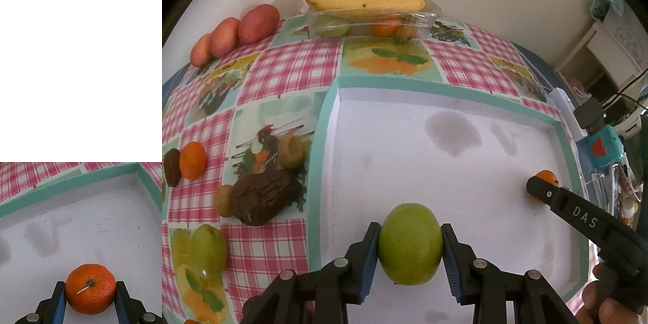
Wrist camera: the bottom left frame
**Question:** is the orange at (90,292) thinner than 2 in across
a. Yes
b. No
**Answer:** a. Yes

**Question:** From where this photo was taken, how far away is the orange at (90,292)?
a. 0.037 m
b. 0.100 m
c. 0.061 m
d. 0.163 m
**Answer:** b. 0.100 m

